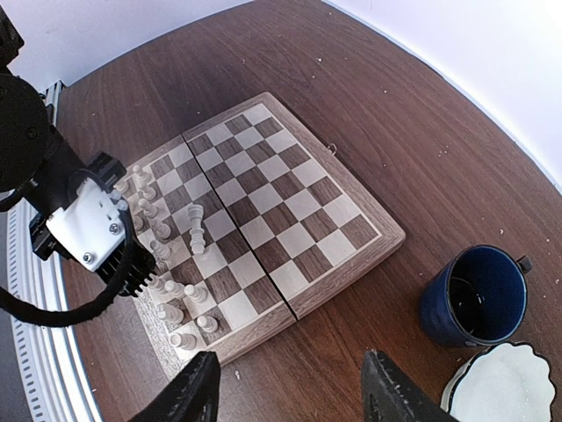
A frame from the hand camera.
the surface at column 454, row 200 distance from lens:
34.0 cm
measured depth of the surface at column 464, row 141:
38.6 cm
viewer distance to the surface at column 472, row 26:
36.6 cm
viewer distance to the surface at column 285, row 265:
29.3 cm
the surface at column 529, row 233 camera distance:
30.8 cm
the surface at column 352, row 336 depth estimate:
27.8 cm
